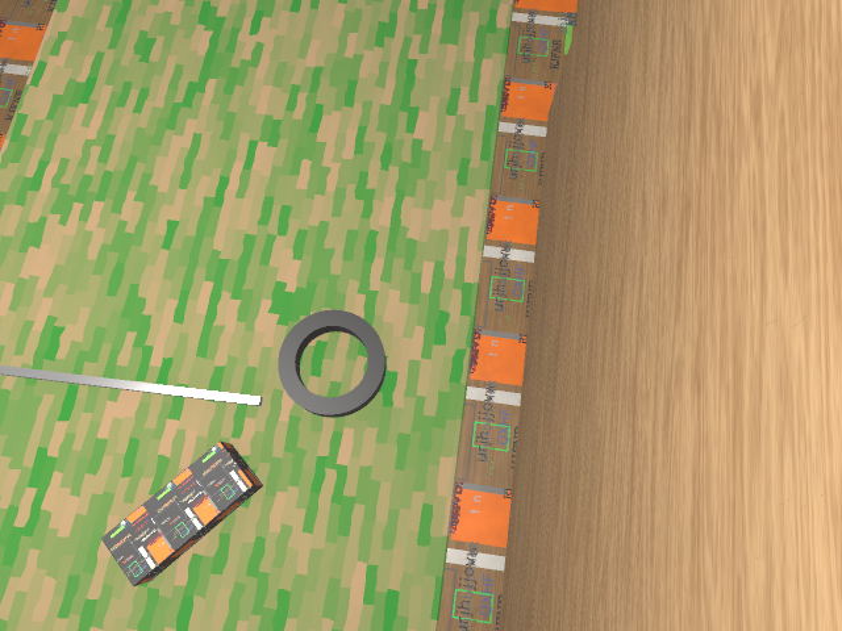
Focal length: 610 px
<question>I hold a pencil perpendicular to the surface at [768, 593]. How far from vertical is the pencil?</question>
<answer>~90°</answer>
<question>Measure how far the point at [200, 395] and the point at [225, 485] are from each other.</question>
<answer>~4 in</answer>
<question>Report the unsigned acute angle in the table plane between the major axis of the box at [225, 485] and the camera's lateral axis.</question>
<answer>~41°</answer>
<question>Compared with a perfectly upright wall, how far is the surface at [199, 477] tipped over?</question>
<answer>~90°</answer>
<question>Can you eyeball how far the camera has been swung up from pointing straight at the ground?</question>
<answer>~16°</answer>
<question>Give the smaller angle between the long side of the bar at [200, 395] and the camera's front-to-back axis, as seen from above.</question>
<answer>~81°</answer>
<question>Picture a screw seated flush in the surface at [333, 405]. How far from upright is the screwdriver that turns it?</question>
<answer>~0°</answer>
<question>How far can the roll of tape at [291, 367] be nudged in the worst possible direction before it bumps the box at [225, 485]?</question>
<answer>~3 in</answer>
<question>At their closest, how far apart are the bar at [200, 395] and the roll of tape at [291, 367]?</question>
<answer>~1 in</answer>
